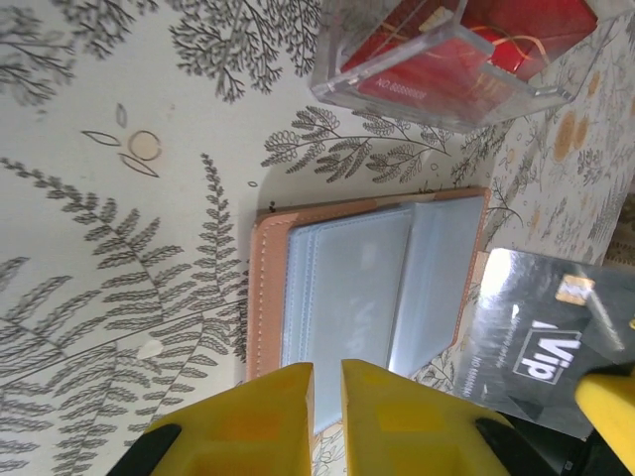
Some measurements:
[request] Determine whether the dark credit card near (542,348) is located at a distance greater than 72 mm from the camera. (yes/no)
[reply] Yes.
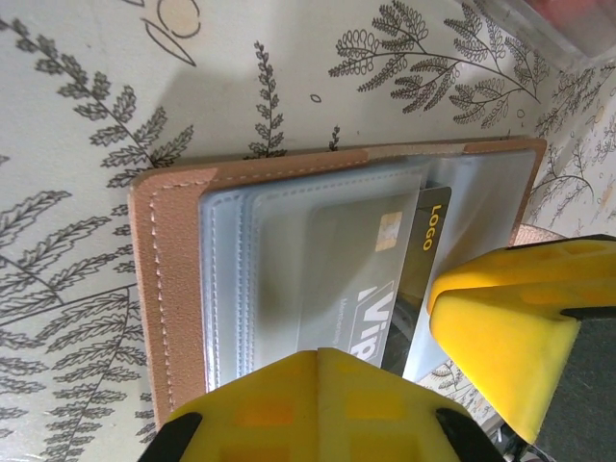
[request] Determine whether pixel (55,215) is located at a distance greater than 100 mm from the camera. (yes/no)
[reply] No.
